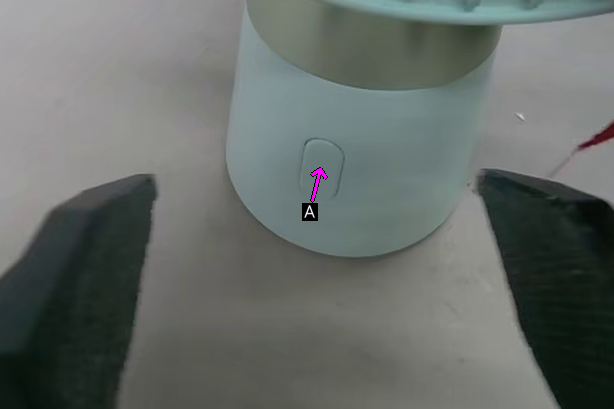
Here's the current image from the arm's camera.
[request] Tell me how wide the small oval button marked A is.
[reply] 1.1cm.
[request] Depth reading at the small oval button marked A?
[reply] 13.3cm.
